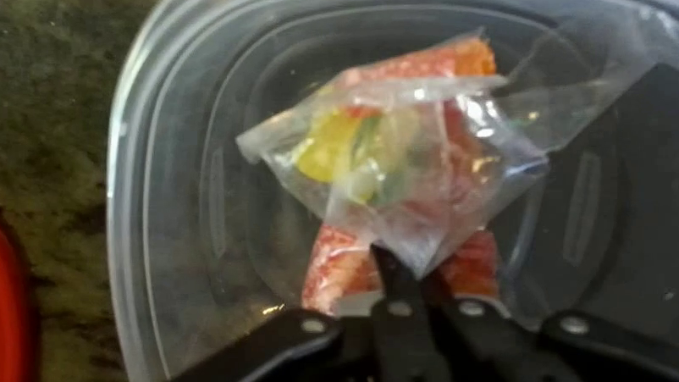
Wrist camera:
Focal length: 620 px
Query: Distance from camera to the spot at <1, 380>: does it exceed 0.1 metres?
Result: Yes.
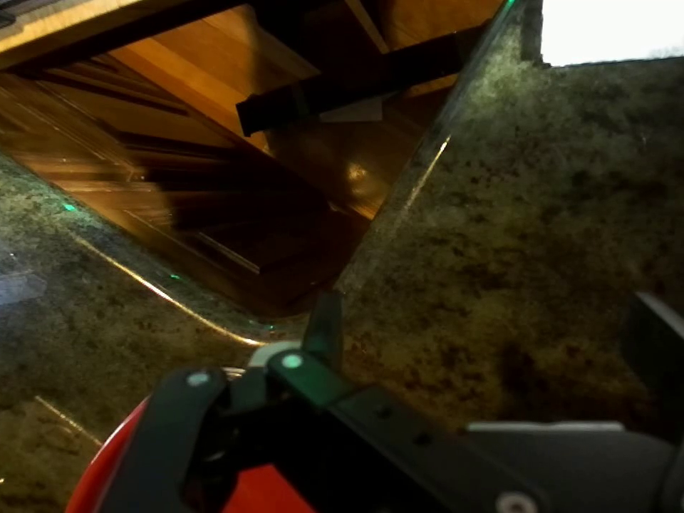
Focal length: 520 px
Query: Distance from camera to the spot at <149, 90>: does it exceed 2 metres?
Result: No.
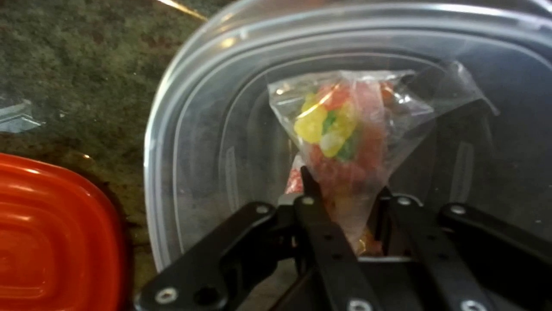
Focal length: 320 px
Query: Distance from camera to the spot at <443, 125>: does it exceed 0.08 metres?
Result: Yes.
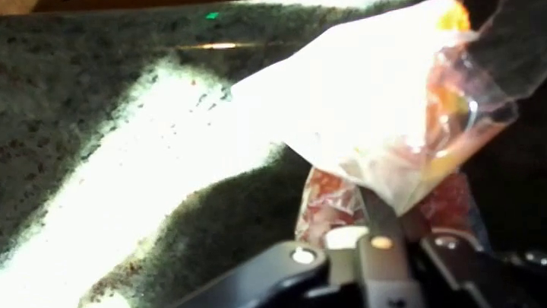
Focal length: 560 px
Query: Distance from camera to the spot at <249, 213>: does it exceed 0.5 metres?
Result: No.
